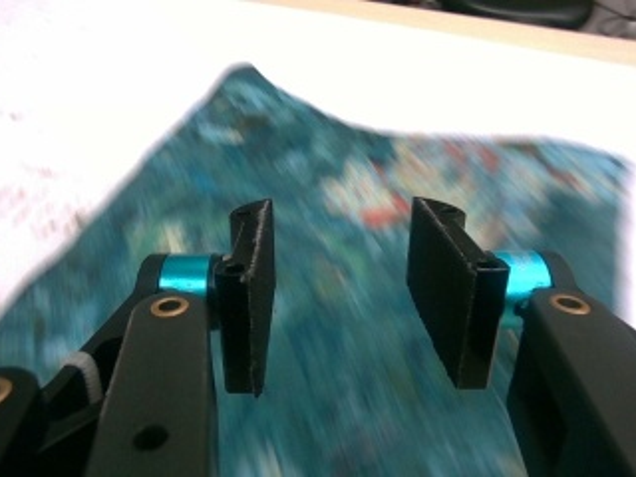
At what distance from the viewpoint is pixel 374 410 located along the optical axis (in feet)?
0.502

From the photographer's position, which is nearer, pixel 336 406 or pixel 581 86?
pixel 336 406

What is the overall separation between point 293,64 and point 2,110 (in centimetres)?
20.8

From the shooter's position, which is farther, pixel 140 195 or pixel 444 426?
pixel 140 195

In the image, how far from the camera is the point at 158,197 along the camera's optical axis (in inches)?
8.80

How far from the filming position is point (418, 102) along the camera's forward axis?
0.931 ft

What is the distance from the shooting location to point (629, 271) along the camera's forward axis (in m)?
0.202

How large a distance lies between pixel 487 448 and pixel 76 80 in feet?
1.131

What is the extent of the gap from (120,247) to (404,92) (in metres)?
0.204

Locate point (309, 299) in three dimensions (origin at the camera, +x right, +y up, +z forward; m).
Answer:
(-0.004, -0.026, 0.183)

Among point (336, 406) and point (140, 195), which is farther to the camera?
point (140, 195)

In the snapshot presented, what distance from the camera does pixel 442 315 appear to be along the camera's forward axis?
94 millimetres

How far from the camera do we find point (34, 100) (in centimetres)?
29.8

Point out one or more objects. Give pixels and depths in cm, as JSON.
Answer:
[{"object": "blurred cloth", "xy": [336, 150], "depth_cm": 24.3}]

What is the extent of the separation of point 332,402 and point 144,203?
0.139 m

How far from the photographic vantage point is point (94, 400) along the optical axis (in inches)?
2.64

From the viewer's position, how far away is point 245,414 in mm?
154

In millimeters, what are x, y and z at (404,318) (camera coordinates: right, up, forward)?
(34, -32, 175)
